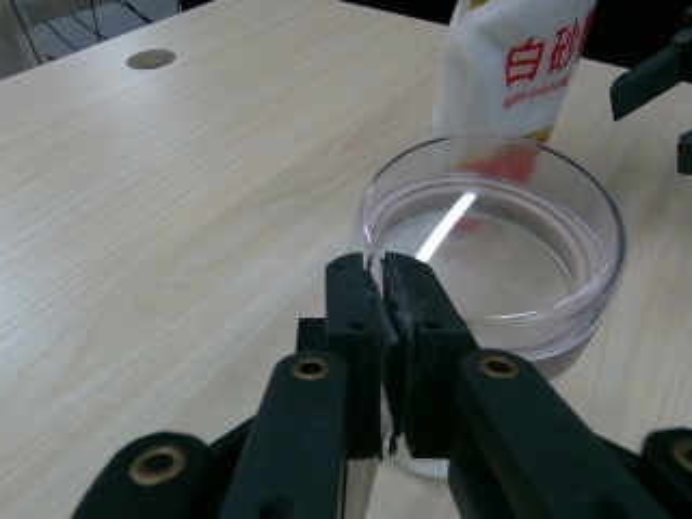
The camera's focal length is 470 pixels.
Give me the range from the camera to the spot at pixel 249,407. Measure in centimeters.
21.6
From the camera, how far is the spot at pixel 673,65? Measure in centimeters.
25.5
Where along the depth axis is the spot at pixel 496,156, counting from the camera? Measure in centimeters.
17.5
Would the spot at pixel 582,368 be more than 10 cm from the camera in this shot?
yes
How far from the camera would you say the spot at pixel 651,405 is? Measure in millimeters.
218
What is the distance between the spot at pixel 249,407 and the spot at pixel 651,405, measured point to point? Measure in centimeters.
18.6
